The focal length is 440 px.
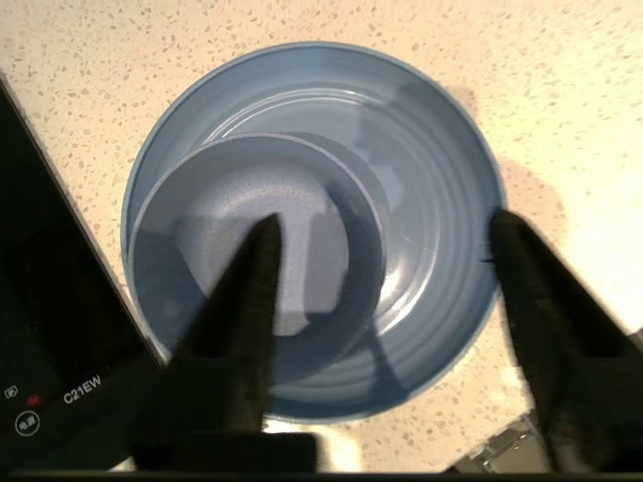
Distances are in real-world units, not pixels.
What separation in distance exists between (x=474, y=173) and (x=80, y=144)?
24.5cm

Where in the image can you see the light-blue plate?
[433, 200]

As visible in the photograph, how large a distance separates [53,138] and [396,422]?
0.28 metres

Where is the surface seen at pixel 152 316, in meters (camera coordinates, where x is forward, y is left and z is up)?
(0.214, 0.081, -0.037)

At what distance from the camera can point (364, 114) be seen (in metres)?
0.25

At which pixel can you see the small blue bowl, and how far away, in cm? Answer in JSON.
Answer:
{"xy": [240, 200], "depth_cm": 24.8}

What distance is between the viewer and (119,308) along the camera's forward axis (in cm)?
25.7

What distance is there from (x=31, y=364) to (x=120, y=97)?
17.0 centimetres

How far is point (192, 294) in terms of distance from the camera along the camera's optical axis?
9.33 inches

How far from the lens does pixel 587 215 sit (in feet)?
0.76

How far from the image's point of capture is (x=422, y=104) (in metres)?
0.23

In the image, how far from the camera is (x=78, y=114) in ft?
0.96

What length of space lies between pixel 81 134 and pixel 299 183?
0.507ft

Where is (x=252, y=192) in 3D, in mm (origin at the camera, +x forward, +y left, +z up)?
(247, 38, 27)

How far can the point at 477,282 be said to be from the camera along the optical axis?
223mm

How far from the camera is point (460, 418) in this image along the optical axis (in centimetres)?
22.7
